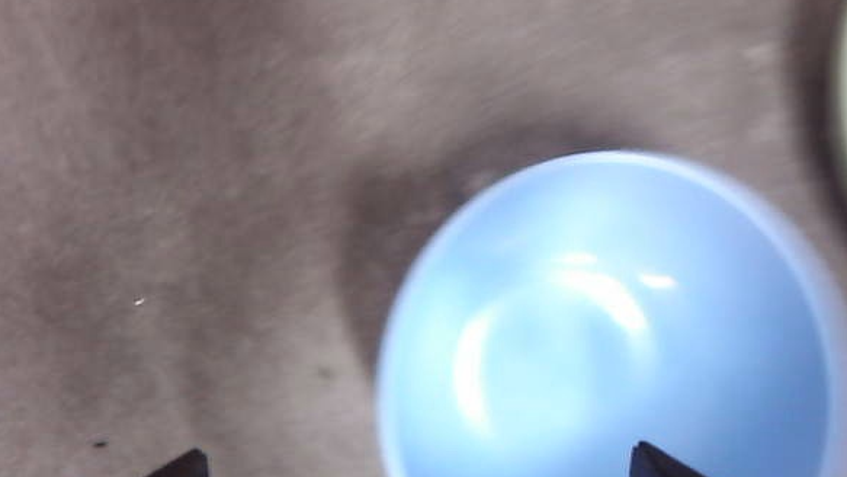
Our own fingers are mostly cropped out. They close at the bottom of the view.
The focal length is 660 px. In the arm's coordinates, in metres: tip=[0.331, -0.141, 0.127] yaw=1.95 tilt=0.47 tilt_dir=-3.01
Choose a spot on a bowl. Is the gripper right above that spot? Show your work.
Bowl: pixel (608, 394)
Going straight down, the gripper lands at: (401, 437)
Offset right in the image ≈ 0.076 m
Offset up in the image ≈ 0.010 m
Image right, in the arm's axes = (cos(yaw), sin(yaw)) = (cos(1.95), sin(1.95)) = (-0.370, 0.929)
Image up, in the arm's axes = (-sin(yaw), cos(yaw)) = (-0.929, -0.370)
Move = offset right * image right + offset up * image up = 0.076 * (-0.370, 0.929) + 0.010 * (-0.929, -0.370) = (-0.037, 0.067) m
New position = tip + move = (0.331, -0.141) + (-0.037, 0.067) = (0.294, -0.074) m
Distance to move = sqrt((-0.037)^2 + 0.067^2) = 0.077 m
Lined up (within 0.02 m)? 0.077 >= 0.02, so no
